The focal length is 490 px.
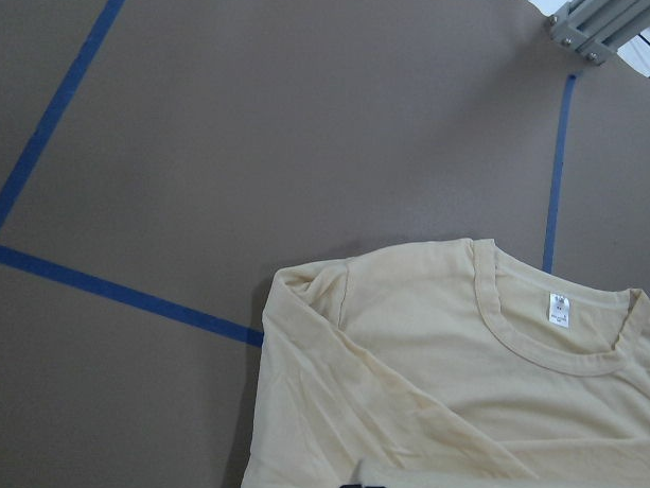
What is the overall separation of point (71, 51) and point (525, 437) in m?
0.43

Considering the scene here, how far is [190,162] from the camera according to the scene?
34.7 cm

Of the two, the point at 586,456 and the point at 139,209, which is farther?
the point at 586,456

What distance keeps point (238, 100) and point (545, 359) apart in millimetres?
318

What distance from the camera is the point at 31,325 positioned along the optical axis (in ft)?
0.94

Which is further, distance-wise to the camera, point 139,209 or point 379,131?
point 379,131

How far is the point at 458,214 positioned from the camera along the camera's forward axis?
0.41 meters

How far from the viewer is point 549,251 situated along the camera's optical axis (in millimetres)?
432

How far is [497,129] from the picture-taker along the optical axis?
44.9 centimetres

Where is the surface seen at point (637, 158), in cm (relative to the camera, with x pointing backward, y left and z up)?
(-50.1, -32.0, 8.7)

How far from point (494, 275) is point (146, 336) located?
0.877 ft

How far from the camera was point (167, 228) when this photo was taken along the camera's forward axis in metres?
0.33

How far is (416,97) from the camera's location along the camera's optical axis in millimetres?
429

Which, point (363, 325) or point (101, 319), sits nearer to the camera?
point (101, 319)

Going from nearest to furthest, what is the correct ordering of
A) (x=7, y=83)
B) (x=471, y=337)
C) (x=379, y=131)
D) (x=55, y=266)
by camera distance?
(x=55, y=266) → (x=7, y=83) → (x=471, y=337) → (x=379, y=131)

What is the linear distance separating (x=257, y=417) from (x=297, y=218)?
140 millimetres

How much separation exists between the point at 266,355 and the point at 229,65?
219 millimetres

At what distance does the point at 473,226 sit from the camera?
0.41 metres

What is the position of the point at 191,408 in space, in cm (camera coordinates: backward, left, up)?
(-30.4, 8.2, -10.2)

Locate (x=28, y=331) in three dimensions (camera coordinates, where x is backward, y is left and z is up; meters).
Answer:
(-0.286, 0.172, -0.051)

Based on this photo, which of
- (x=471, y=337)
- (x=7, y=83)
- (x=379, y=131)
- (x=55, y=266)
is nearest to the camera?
(x=55, y=266)

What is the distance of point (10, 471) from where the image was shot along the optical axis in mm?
265

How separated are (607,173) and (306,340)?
34.9cm
